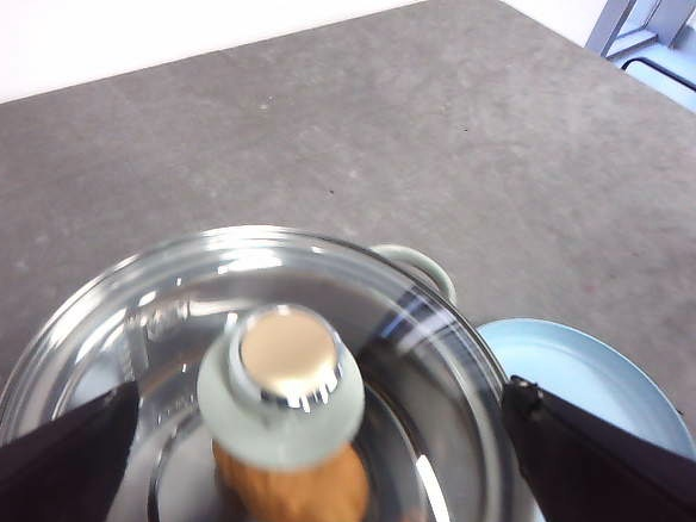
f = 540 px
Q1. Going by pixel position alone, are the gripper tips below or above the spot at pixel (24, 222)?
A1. The gripper tips appear below the spot at pixel (24, 222) in the shot.

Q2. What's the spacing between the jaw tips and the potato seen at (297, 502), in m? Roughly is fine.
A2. About 0.16 meters from the potato seen at (297, 502).

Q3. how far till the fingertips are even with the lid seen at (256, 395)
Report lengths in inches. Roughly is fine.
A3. Roughly 3 inches.

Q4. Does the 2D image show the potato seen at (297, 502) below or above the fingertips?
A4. In the 2D image, the potato seen at (297, 502) is below the fingertips.

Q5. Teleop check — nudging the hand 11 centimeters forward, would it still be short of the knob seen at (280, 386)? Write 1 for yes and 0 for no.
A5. 0

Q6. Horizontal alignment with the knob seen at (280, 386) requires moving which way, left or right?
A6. That's left.

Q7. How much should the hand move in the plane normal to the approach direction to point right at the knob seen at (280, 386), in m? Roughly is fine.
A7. The sideways and vertical offset from the gripper's axis to the knob seen at (280, 386) is 0.02 meters to the left and 0.04 meters down.

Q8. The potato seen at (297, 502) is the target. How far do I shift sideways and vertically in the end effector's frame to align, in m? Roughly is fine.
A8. It's 0.01 meters to the left and 0.12 meters down in the gripper's frame.

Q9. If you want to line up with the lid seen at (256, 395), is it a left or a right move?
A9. left

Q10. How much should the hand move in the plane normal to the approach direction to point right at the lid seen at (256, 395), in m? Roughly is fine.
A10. The sideways and vertical offset from the gripper's axis to the lid seen at (256, 395) is 0.03 meters to the left and 0.04 meters down.

